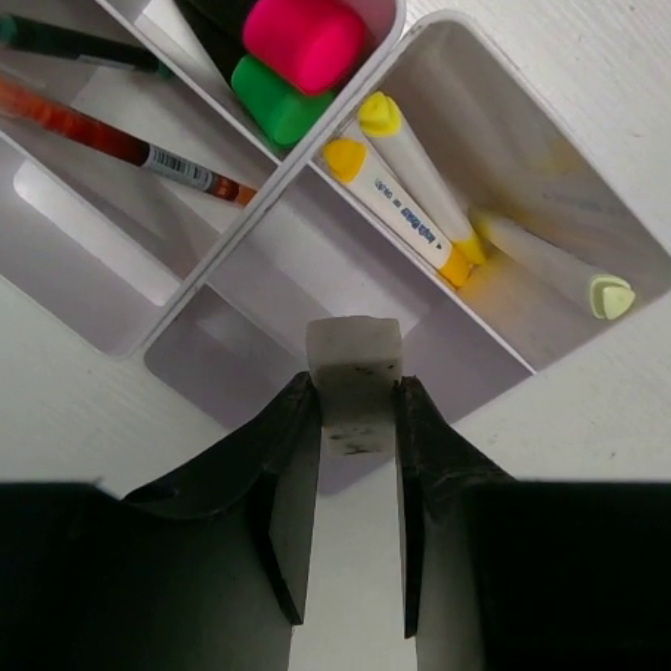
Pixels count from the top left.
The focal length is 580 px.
The green pen seen at x=37, y=34: left or right of the hand? Left.
How far in the gripper's pointing direction does the red pen seen at x=111, y=133 lie beyond the fingertips, in m? Roughly is fine. 0.09 metres.
Tell me the along-axis distance from the gripper's tips to the green pen seen at x=37, y=34. [m] Roughly is fine. 0.09 metres.
Would you say the grey-white eraser seen at x=353, y=376 is less than 0.03 metres from the gripper's fingertips? Return a boolean. True
How far to the left or right of where the gripper is pointing is the red pen seen at x=111, y=133, in m? Roughly is fine. Left 0.09 metres.
